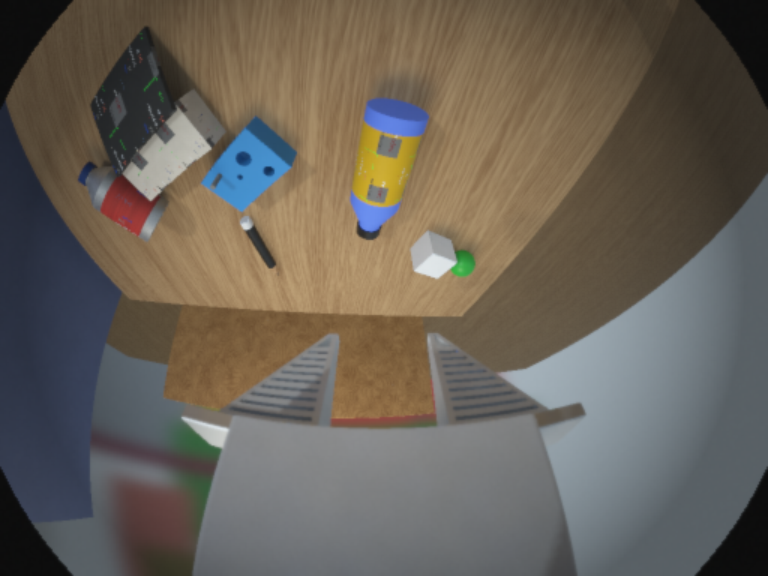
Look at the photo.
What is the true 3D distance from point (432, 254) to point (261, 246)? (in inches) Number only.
10
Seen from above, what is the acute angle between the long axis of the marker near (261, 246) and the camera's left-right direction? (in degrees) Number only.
87
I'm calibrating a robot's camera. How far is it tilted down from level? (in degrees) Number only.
32
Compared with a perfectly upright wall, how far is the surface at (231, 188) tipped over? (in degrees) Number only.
90
